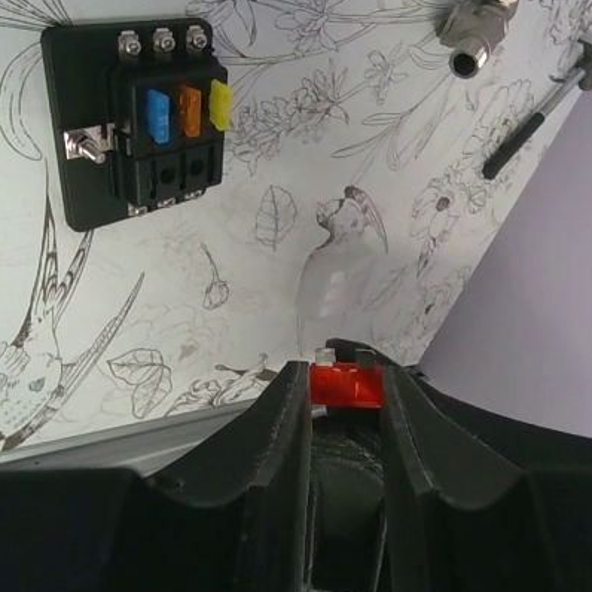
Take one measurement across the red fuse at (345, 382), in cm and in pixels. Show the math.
Physical size ≈ 1.1 cm
Edges: (345, 363), (345, 406)
Size in pixels = 406 - 363 = 43 px
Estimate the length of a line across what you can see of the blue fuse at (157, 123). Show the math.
Physical size ≈ 1.9 cm
Edges: (157, 91), (157, 142)
Size in pixels = 142 - 91 = 51 px
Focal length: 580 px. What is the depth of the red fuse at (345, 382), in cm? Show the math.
Depth = focal length * physical size / size in pixels = 580 * 1.1 / 43 = 14.8 cm
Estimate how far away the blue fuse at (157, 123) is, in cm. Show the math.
Depth = focal length * physical size / size in pixels = 580 * 1.9 / 51 = 21.6 cm
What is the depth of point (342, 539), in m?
0.195
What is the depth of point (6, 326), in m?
0.262
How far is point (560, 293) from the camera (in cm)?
65.6
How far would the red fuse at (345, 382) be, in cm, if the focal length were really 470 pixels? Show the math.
Depth = focal length * physical size / size in pixels = 470 * 1.1 / 43 = 12.0 cm
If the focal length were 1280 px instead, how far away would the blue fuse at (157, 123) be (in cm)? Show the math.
Depth = focal length * physical size / size in pixels = 1280 * 1.9 / 51 = 47.7 cm
